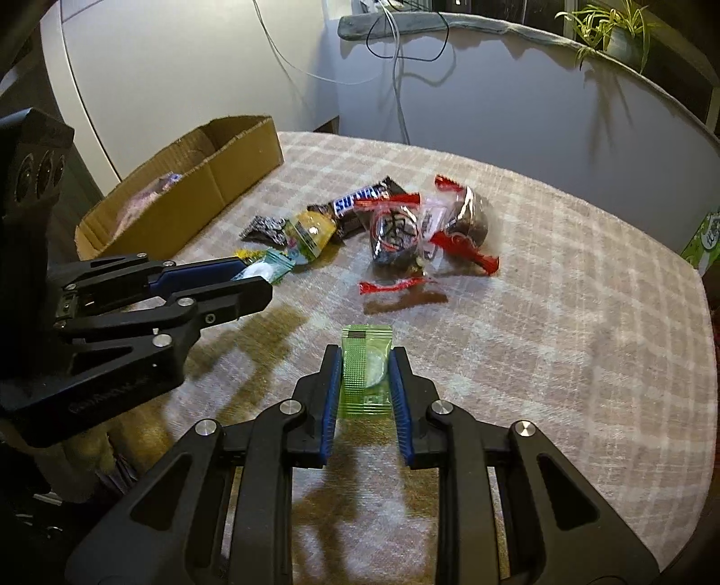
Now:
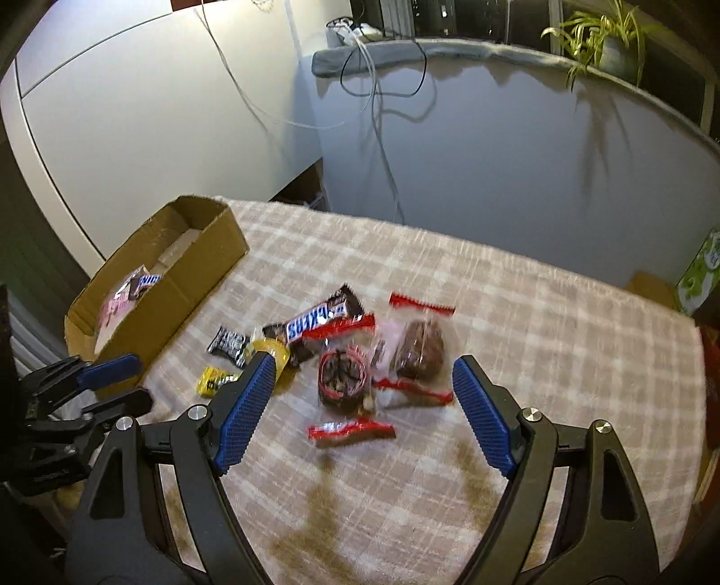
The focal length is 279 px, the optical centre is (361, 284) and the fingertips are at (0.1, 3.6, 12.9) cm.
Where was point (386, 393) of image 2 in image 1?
[435, 258]
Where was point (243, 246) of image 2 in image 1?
[279, 157]
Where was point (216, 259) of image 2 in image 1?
[254, 162]
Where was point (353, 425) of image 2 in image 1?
[407, 282]
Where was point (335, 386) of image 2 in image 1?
[390, 241]
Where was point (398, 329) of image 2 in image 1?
[444, 205]
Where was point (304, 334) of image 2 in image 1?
[356, 203]
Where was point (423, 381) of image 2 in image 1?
[473, 241]
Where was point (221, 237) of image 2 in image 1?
[260, 143]
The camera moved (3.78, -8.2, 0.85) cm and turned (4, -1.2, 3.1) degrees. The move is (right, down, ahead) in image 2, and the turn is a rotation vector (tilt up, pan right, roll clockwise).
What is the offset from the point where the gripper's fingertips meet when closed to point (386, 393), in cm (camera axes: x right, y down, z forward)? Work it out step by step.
Same point in image 1: (435, 258)
Lens distortion: small
Without the rotation = (435, 258) rotated by (-4, 1.2, -3.1) degrees = (440, 273)
Shift in y = 273 − 393 = -120 px
Pixels from centre = 273 − 284 = -11 px
Depth = (focal length × move down − pixels from centre × move ahead) ÷ shift = (279 × (-8.2) − (-11) × 0.85) ÷ (-120) = (-2287.8 − (-9.35)) ÷ (-120) = -2278.45 ÷ (-120) = 19.0 cm
Right of the camera ≈ 1.8 cm
Down from the camera ≈ 7.8 cm
From the fingertips = (right, down, depth) − fingertips = (1.8, 7.8, 19.0) − (0.1, 3.6, 12.9) = (1.7, 4.2, 6.1) cm
Between the fingers? no
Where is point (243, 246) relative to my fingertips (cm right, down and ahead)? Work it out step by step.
Same point in image 1: (279, 157)
Lens distortion: too large to triangulate
Depth by eye ≈ 30.4 cm
Right of the camera ≈ -13.8 cm
Down from the camera ≈ -4.4 cm
From the fingertips = (right, down, depth) − fingertips = (-13.8, -4.4, 30.4) − (0.1, 3.6, 12.9) = (-13.9, -8.0, 17.5) cm
Between the fingers? no
